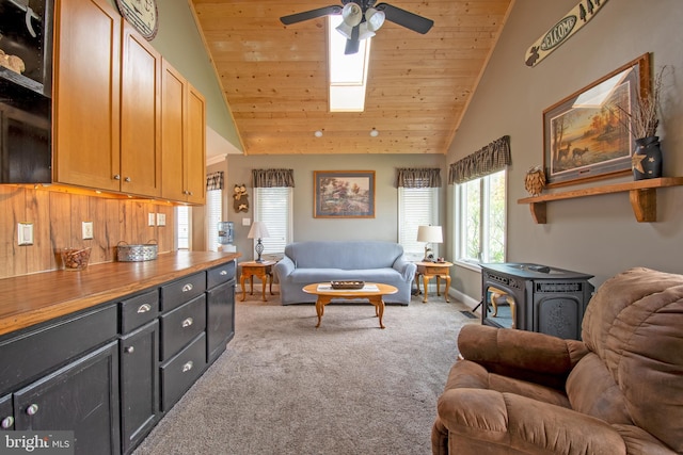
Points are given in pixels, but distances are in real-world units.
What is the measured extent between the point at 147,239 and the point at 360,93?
3.81m

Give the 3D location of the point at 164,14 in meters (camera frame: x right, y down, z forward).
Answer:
(-1.75, -2.12, 3.05)

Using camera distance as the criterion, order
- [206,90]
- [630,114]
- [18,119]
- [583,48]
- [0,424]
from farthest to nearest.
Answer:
1. [206,90]
2. [583,48]
3. [630,114]
4. [18,119]
5. [0,424]

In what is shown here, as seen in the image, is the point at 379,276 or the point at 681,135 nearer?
the point at 681,135

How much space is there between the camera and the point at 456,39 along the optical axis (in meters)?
3.89

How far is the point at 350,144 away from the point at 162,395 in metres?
4.49

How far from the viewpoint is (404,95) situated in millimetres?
4566

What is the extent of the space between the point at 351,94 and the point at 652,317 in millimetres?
4765

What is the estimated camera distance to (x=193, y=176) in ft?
9.51

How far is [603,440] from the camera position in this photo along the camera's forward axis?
90 cm

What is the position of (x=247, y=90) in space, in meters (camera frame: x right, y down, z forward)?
(-1.38, -2.01, 4.50)

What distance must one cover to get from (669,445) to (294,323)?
3.33 meters

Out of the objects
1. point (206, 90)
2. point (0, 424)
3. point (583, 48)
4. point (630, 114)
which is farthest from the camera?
point (206, 90)

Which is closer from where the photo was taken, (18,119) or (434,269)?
(18,119)

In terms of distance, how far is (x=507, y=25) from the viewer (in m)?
3.59

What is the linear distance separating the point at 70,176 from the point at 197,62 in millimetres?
2883

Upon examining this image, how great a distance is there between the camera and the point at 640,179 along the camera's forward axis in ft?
6.09

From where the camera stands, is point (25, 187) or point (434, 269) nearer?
point (25, 187)

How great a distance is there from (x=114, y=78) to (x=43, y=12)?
43cm

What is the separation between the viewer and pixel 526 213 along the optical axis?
322 centimetres

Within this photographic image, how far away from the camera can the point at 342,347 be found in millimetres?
3041

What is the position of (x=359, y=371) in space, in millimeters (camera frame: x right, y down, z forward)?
(146, 1196, 2553)

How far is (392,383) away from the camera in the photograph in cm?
236
